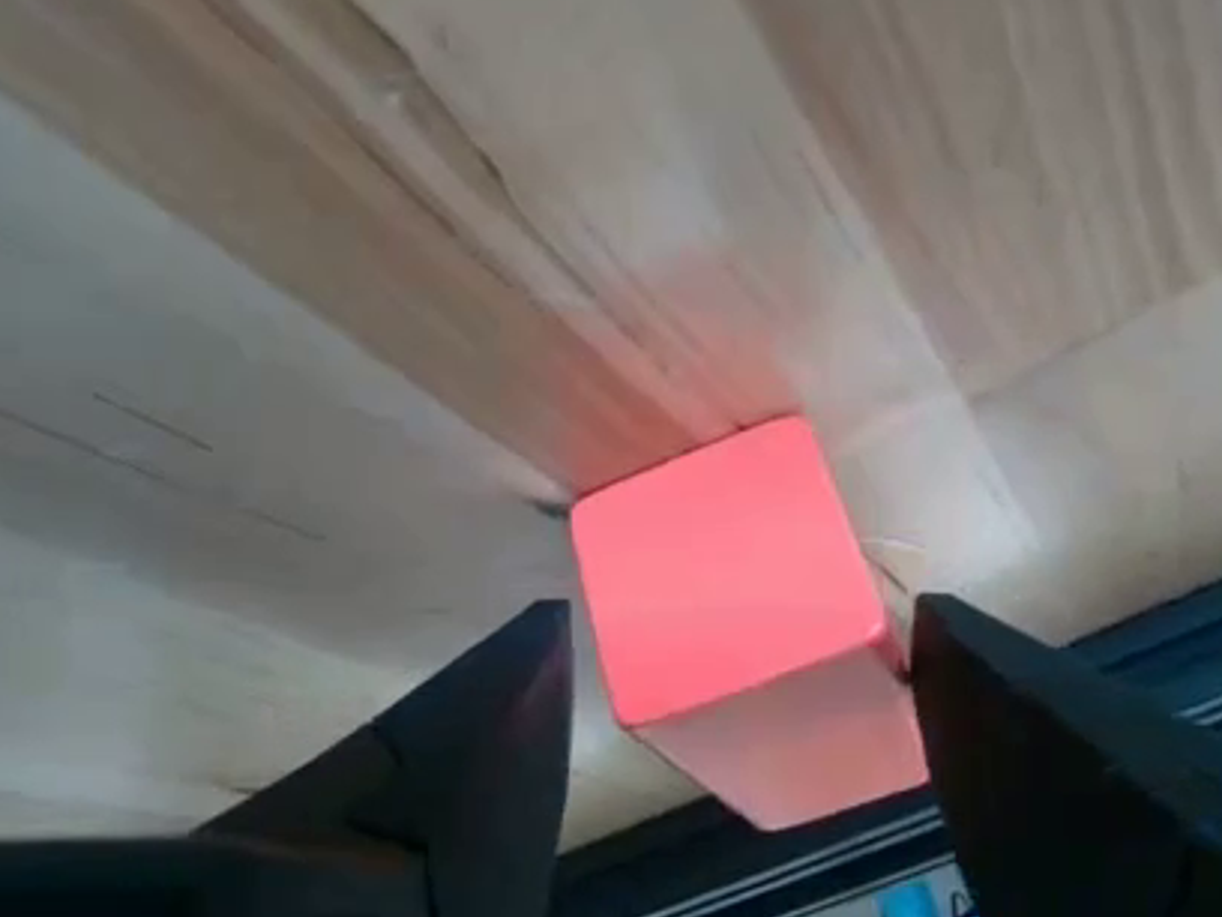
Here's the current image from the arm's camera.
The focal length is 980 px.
The real width of the red block is roughly 1 in.
Seen from the camera, the red block lies at a depth of 4 in.
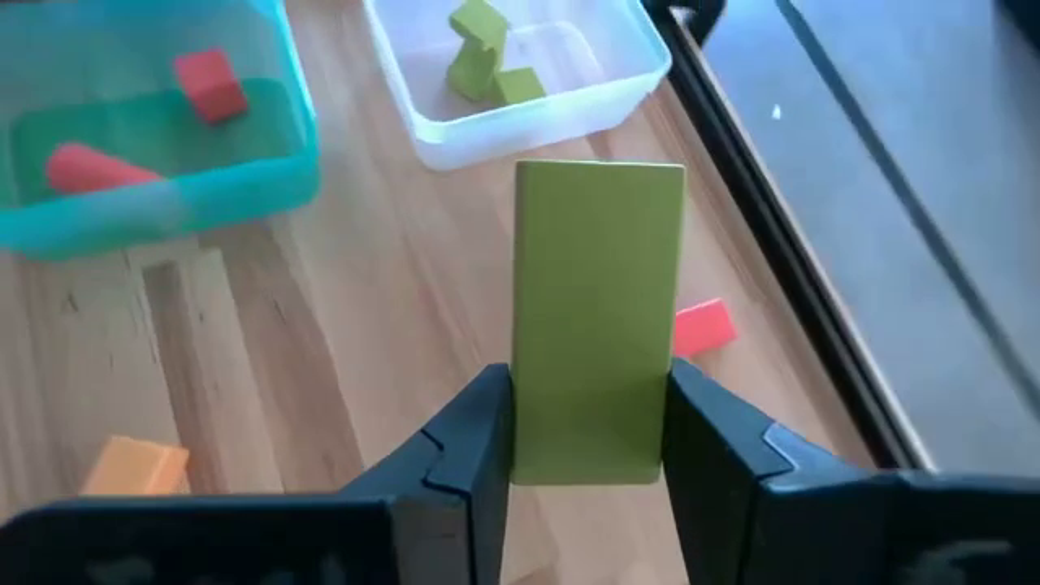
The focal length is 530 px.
The real width of the yellow-green block near 597,208 is roughly 1 in.
Seen from the camera, the yellow-green block near 597,208 lies at a depth of 4 in.
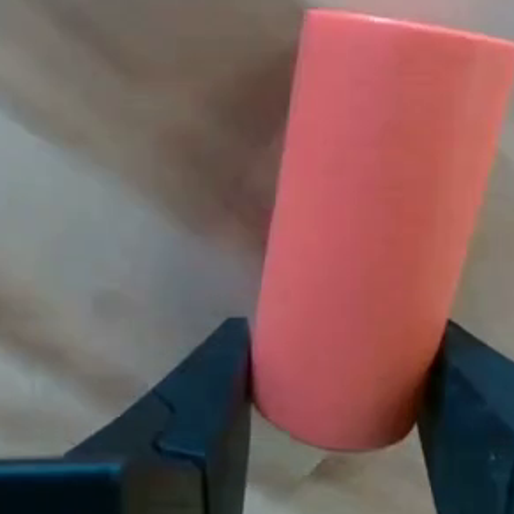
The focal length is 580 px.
The real width of the orange bar is roughly 1 in.
Seen from the camera, the orange bar lies at a depth of 3 in.
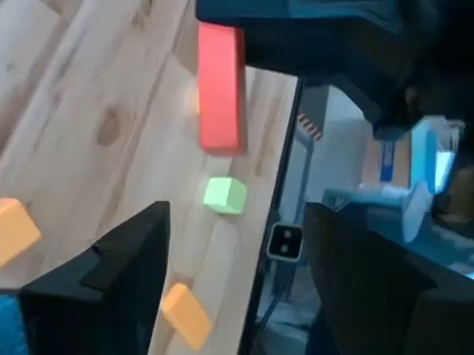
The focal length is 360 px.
Seen from the camera, the orange block near 0,232 lies at a depth of 8 in.
